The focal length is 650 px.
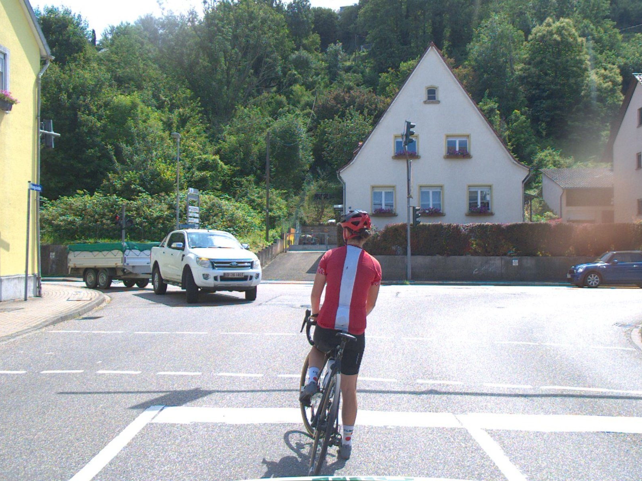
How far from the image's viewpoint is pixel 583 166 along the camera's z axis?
59.7 metres

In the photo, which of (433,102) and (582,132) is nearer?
(433,102)

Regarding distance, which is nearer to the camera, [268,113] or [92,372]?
[92,372]

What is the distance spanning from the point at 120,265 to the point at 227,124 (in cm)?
4699

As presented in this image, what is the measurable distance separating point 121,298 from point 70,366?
10282 mm

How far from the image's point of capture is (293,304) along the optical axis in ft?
51.5

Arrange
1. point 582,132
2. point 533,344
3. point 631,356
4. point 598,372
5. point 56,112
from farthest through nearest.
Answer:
point 582,132
point 56,112
point 533,344
point 631,356
point 598,372

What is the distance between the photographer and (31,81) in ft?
54.7

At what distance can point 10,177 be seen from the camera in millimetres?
15690

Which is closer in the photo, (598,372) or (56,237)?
(598,372)

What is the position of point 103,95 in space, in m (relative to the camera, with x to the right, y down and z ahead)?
(-14.24, -9.03, 42.61)

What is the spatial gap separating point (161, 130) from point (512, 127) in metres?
37.2

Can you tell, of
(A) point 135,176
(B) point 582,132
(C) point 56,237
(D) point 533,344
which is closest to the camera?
(D) point 533,344

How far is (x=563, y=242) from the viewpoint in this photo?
28849mm

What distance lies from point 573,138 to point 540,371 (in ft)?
212

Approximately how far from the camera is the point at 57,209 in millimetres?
34107

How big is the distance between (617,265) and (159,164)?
24.1m

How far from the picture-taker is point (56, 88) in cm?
4155

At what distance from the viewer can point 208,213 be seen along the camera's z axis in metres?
34.7

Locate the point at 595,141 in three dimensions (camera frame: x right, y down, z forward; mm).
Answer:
(29790, -10232, 69846)

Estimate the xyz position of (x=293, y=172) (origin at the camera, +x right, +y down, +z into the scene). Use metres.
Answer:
(-2.35, -5.53, 55.33)

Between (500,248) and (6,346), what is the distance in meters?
23.1

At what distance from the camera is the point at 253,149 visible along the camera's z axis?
55580 mm
